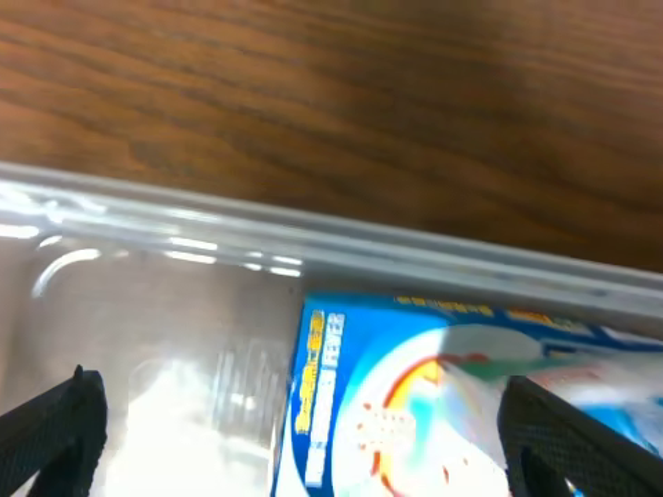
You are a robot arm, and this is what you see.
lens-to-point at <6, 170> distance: 18.4 cm
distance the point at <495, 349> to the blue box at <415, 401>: 3.6 cm
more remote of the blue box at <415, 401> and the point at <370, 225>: The point at <370, 225>
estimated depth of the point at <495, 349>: 17.3 cm
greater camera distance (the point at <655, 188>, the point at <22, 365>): The point at <655, 188>
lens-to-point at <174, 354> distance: 18.8 cm
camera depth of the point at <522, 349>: 17.4 cm
